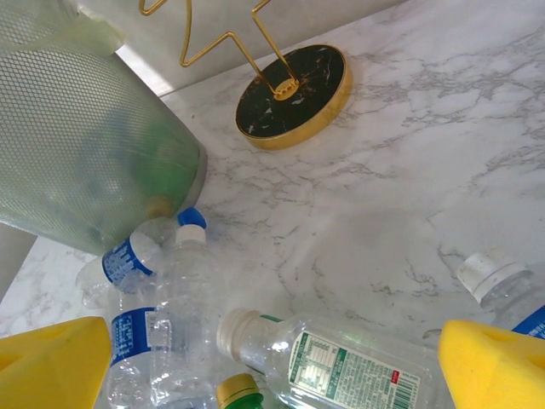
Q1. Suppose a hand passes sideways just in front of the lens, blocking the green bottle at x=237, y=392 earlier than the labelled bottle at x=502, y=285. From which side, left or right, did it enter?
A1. left

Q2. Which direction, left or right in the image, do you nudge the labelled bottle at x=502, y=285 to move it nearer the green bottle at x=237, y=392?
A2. left

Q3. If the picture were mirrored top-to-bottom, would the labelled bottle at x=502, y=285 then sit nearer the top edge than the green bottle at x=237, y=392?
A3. no

